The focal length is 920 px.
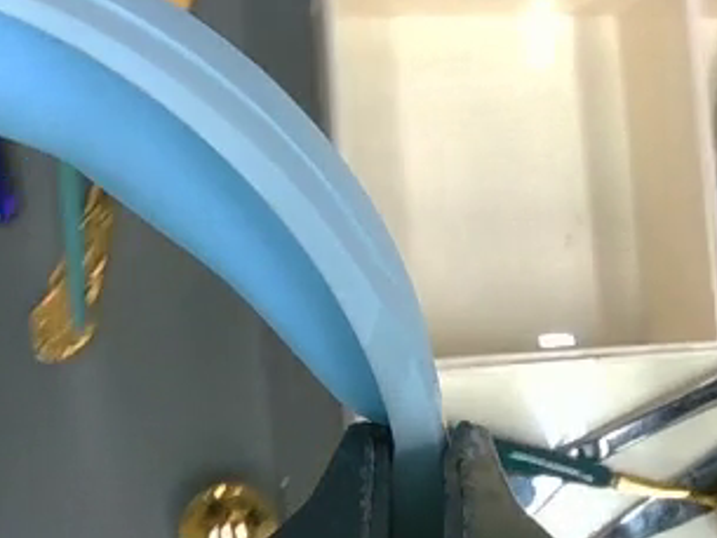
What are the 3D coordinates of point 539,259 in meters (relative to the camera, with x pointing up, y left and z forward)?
(0.004, -0.084, 0.420)

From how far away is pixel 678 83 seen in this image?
1.268 feet

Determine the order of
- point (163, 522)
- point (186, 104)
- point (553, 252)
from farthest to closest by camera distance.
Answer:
point (553, 252), point (163, 522), point (186, 104)

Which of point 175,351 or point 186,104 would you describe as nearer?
point 186,104

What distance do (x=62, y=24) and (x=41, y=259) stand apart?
29.8cm

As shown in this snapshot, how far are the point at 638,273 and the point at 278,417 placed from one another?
0.176 m

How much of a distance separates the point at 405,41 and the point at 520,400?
0.172m

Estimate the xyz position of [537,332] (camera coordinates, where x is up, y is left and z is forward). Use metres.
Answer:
(-0.029, -0.082, 0.416)

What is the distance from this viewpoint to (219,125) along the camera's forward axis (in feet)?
0.392

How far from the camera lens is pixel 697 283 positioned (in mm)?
367

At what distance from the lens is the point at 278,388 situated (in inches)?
15.95

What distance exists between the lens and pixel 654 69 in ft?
1.331

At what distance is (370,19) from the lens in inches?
16.49

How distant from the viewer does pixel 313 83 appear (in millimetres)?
422

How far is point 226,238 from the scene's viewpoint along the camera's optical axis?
0.423ft

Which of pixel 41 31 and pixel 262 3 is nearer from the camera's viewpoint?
pixel 41 31

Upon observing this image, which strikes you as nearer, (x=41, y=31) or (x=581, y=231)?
(x=41, y=31)

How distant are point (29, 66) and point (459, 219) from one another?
30.3cm

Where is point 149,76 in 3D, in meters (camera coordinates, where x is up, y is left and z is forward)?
(0.024, 0.026, 0.120)

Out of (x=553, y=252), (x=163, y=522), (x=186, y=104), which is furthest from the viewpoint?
(x=553, y=252)

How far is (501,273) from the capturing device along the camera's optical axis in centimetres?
41.7

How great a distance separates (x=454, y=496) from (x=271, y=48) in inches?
13.42

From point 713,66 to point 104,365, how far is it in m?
0.313
